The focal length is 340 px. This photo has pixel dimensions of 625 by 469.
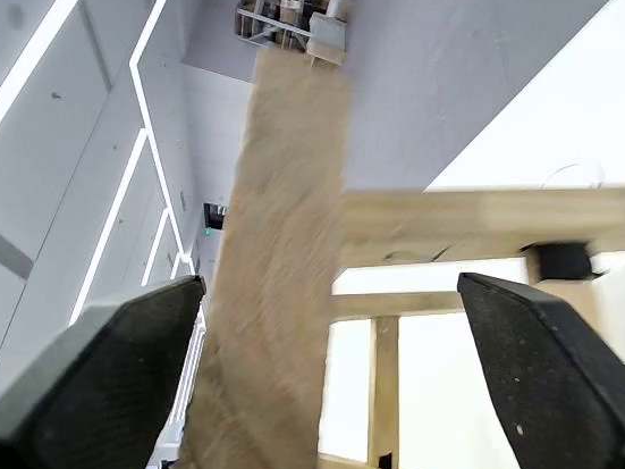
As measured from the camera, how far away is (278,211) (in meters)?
0.090

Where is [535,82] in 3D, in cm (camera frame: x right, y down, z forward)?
(20.7, -14.0, 32.6)

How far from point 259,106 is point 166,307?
0.211ft

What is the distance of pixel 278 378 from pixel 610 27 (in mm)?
352

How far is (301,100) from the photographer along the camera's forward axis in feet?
0.348

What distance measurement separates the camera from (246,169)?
9.8 centimetres

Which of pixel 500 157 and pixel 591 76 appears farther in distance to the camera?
pixel 500 157

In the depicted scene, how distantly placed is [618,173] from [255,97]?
0.257 m

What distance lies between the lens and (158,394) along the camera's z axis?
2.79 inches

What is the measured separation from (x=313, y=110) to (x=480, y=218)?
70mm

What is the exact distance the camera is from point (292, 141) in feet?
0.336

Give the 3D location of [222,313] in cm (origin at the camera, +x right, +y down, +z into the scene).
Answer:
(-2.1, 1.8, 7.9)

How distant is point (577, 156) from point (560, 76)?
82 mm

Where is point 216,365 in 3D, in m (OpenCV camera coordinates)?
(-0.021, 0.029, 0.075)

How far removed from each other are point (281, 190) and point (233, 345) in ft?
0.135

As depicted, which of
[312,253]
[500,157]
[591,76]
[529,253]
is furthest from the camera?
[500,157]

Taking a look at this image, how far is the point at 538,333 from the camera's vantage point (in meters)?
0.062

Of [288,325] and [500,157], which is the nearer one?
[288,325]

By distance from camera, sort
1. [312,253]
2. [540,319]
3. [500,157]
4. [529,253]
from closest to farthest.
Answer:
1. [540,319]
2. [312,253]
3. [529,253]
4. [500,157]

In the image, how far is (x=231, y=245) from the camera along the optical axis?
85 millimetres

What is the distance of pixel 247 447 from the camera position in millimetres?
68

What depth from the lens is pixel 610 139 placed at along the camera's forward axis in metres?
0.242

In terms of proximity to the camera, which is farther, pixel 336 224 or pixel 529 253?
pixel 529 253
